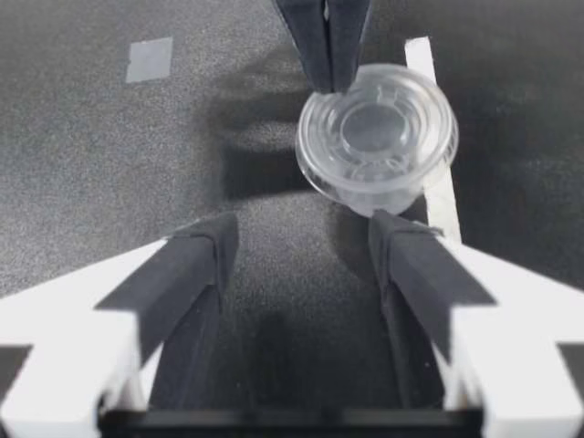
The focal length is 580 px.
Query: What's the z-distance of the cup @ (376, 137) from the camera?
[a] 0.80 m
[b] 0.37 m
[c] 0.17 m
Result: [c]
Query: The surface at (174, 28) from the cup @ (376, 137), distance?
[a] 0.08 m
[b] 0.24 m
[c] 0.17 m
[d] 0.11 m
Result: [d]
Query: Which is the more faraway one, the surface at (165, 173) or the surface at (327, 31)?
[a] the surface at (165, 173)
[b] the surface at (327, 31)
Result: [a]
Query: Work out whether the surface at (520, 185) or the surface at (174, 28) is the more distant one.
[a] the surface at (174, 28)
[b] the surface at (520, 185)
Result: [a]
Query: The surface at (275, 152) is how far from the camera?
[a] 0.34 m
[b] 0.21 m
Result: [b]
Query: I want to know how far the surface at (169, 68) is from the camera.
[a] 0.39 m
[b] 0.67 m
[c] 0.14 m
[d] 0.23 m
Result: [d]
